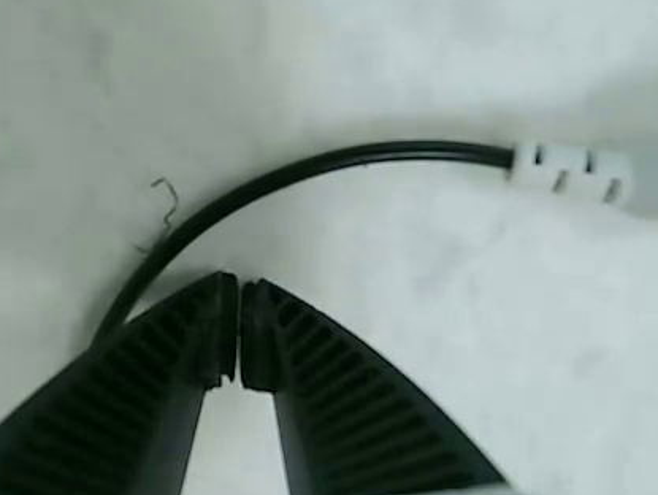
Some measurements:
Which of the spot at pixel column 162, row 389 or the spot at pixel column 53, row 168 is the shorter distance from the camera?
spot at pixel column 162, row 389
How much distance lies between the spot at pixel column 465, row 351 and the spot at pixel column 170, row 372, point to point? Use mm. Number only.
79
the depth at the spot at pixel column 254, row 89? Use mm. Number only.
136
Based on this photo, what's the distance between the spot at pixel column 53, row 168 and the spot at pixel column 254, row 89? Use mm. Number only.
42
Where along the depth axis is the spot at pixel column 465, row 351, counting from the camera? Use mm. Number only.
164
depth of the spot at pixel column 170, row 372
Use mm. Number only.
106
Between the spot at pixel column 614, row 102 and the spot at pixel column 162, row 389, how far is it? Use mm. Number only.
105
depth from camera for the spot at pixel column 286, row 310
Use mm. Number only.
120
